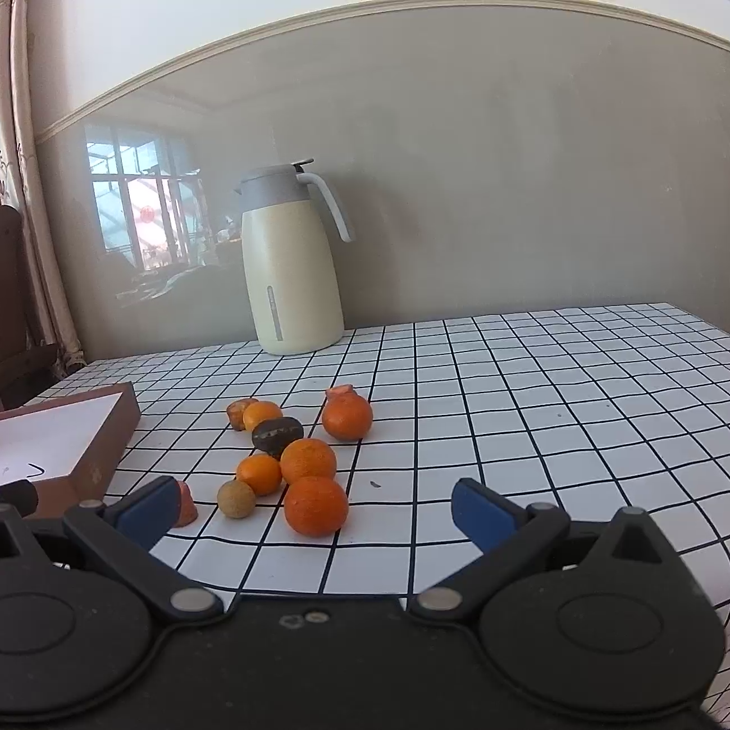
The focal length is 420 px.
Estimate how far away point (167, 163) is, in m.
0.664
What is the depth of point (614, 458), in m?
0.243
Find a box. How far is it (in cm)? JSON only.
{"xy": [67, 445], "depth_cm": 42.5}
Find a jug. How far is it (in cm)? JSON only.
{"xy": [288, 267], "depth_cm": 55.6}
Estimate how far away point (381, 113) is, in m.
0.562
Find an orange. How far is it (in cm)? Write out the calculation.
Pixel: (260, 470)
Edge pixels: (244, 459), (278, 486)
Apparent size = √((278 - 244)² + (486 - 459)²) = 43 px
Actual size ≈ 3.2 cm
Distance = focal length · actual size / apparent size = 420 · 3.2 / 43 = 31.3 cm
